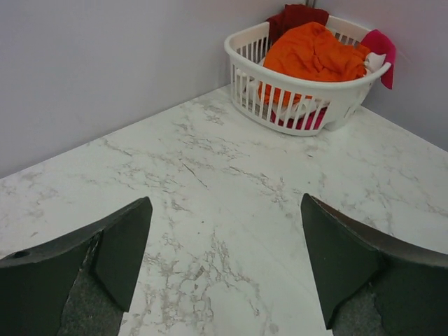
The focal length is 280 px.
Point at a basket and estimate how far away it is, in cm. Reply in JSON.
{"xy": [325, 105], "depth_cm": 58.1}
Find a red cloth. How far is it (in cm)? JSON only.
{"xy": [375, 40], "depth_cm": 69.4}
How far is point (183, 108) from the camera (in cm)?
72.3
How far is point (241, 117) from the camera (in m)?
0.71
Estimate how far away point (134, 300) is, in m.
0.40
